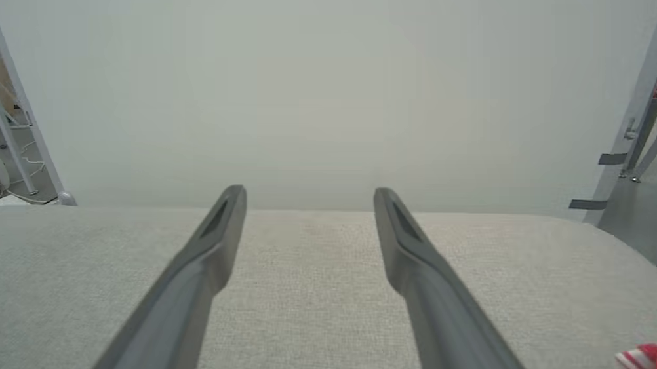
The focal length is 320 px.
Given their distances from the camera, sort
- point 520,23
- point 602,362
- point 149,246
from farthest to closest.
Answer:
1. point 520,23
2. point 149,246
3. point 602,362

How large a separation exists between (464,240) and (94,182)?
73.0 centimetres

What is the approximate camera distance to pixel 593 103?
1.736 feet

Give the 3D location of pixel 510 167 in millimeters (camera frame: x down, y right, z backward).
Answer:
(-31, 315, -588)

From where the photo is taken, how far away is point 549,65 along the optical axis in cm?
50.3

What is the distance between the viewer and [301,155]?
59.2cm

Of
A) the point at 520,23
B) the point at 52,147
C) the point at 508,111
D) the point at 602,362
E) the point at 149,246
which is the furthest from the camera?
the point at 52,147

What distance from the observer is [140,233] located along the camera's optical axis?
0.38 meters

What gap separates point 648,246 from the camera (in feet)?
3.59

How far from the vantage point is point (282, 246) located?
36.3 cm

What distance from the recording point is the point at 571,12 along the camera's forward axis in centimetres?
46.4

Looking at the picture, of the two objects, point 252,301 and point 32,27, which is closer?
point 252,301

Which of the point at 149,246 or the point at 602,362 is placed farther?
the point at 149,246

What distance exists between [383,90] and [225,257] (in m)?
0.49

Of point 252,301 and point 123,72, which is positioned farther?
point 123,72

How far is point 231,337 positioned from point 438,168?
17.92 inches

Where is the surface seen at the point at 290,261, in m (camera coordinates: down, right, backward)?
(0.080, -0.041, -0.343)

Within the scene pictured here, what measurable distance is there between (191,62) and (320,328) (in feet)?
1.56

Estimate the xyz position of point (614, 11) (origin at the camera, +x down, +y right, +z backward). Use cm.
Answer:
(-24.4, 40.4, -45.9)

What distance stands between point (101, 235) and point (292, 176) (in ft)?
1.07

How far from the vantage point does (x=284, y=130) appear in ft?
1.88

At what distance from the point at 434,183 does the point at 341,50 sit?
29.0 centimetres

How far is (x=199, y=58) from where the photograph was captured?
0.52 meters
